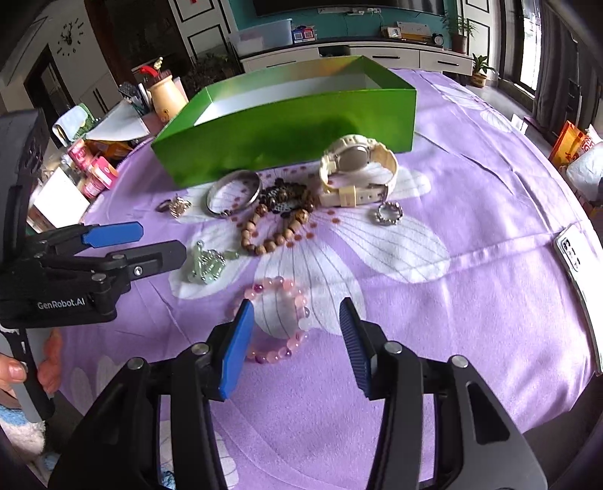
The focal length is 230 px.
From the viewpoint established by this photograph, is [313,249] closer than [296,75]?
Yes

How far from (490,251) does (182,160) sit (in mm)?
305

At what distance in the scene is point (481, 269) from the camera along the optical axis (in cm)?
13.1

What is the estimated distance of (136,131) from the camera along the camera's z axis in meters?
0.366

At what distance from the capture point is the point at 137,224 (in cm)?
17.7

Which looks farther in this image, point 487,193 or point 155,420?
point 487,193

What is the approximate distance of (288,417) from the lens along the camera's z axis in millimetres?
107

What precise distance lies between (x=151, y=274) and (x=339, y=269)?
0.393ft

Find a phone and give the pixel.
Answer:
(580, 264)

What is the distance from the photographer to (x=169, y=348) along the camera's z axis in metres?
0.143

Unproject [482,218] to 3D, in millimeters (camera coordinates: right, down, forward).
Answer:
(161, -23, 154)

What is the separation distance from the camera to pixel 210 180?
0.246 meters

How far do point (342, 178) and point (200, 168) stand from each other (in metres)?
0.152

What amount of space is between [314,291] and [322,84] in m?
0.344

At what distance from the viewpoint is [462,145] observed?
0.212 meters

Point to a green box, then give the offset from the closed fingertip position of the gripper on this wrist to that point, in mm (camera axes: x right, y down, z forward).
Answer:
[286, 128], offset (-11, -145, 68)

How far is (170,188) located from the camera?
264 millimetres

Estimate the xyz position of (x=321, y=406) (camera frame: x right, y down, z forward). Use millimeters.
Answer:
(13, 91, 108)

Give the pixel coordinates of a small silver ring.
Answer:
(389,214)
